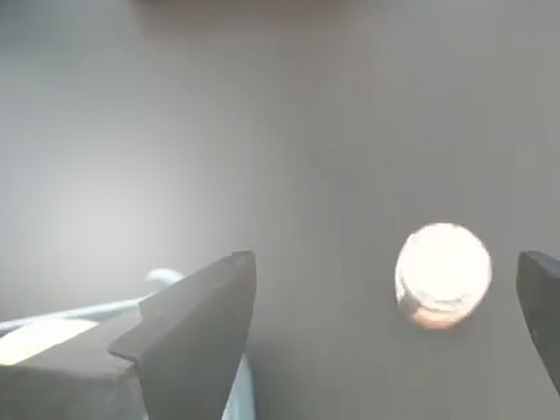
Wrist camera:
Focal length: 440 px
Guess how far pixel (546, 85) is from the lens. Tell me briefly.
25.6 cm from the camera.
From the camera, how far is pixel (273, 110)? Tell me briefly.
Somewhere near 29.1 cm.
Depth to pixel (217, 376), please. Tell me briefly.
Close to 8.7 cm.
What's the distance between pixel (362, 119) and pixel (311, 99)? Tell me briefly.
Close to 3.7 cm.
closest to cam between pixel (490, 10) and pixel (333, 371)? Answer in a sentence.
Pixel (333, 371) is closer to the camera.
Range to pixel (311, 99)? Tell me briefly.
Around 28.8 cm.
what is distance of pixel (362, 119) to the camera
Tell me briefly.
Somewhere near 27.5 cm.
